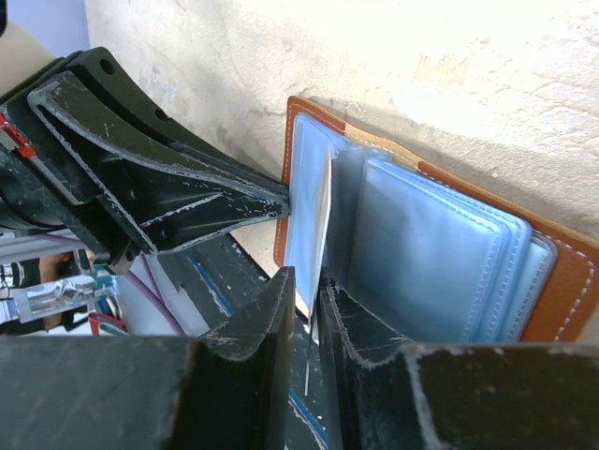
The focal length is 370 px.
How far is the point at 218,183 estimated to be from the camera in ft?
0.61

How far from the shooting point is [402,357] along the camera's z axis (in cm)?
3.4

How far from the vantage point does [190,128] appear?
30.2 cm

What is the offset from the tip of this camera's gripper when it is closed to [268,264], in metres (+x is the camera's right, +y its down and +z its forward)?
(-0.025, 0.005, 0.101)

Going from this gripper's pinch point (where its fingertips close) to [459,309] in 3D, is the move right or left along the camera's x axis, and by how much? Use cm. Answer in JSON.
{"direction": "right", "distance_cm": 5.4}

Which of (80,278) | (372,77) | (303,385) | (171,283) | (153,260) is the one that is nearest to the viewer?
(372,77)

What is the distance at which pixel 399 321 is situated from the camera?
151 millimetres

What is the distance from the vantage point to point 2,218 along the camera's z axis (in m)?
0.20

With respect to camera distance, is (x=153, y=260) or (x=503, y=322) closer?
(x=503, y=322)

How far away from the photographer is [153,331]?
534 millimetres

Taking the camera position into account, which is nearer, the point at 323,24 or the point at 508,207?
the point at 508,207

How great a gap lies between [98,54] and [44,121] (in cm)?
4.6

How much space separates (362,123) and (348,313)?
0.10 metres

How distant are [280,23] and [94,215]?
13.8 centimetres

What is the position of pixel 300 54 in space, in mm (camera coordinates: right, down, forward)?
(-3, -87, 181)

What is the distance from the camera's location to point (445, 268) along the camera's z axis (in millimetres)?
126

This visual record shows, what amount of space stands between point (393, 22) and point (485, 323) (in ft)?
0.37

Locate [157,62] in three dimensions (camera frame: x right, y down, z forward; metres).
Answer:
(-0.134, -0.151, 0.328)

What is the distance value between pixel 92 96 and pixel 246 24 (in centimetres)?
9.8

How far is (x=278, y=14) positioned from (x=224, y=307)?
8.60 inches

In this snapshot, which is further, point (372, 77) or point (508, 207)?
point (372, 77)

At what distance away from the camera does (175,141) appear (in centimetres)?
18.7

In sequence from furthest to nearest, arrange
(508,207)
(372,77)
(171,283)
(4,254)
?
(4,254), (171,283), (372,77), (508,207)

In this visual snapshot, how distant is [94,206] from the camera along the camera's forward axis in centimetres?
19.1

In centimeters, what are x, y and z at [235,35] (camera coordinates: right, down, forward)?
(-4.4, -11.9, 22.3)

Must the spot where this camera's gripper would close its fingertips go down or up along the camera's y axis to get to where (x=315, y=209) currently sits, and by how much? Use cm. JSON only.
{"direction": "up", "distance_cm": 2.8}

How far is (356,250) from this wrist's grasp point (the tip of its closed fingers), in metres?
0.03
